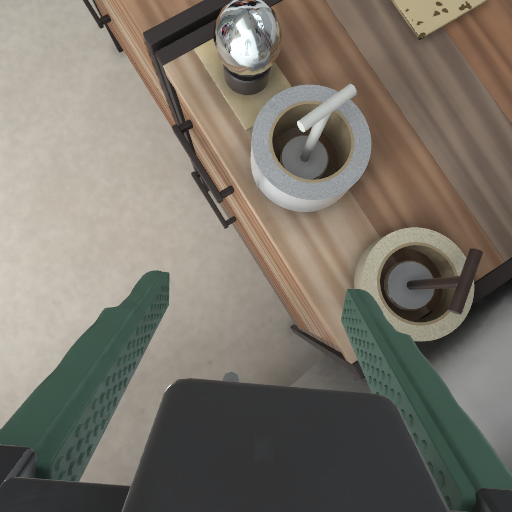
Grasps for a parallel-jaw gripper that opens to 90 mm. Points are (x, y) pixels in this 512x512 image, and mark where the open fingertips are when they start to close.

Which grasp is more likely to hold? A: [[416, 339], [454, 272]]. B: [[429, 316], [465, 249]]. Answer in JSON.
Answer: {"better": "B", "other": "finger_hits_object"}

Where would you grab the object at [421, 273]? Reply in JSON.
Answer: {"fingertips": [[441, 240], [453, 326]]}

